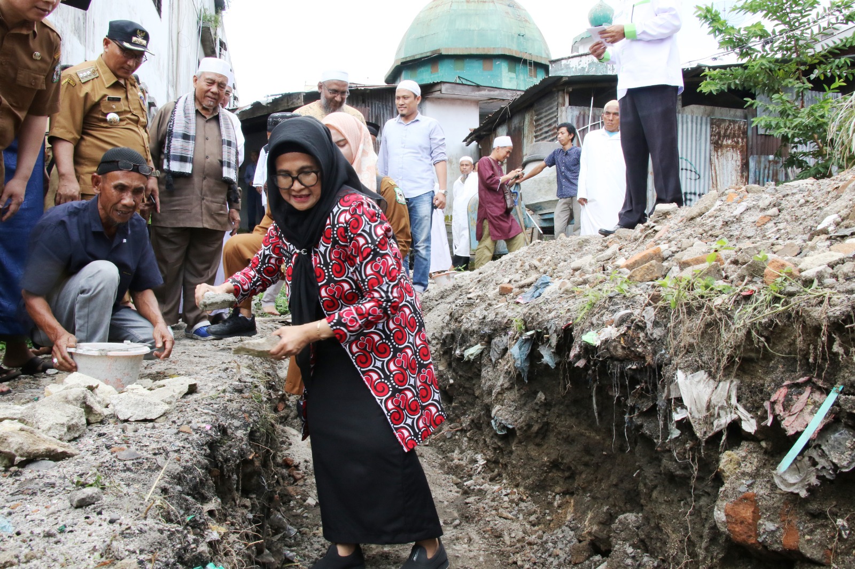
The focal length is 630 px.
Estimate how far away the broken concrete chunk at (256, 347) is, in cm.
223.4
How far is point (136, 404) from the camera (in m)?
2.619
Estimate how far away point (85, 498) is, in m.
1.851
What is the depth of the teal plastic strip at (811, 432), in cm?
197.9
